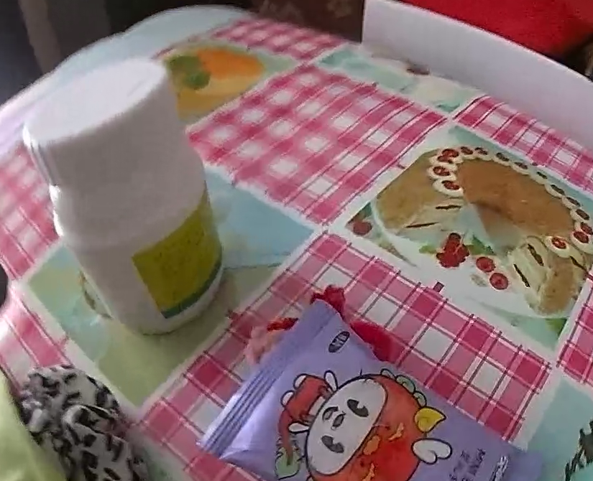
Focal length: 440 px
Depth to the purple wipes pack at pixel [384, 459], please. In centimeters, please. Looks like 12.0 centimeters.
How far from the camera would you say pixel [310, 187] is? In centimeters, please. That's 23.8 centimeters.
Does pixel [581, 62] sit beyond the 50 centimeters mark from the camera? No.
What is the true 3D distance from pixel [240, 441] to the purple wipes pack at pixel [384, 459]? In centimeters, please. They're about 4.5 centimeters apart.
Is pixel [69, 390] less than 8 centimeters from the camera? No.
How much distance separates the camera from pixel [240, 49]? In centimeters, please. Somewhere near 35.7 centimeters.
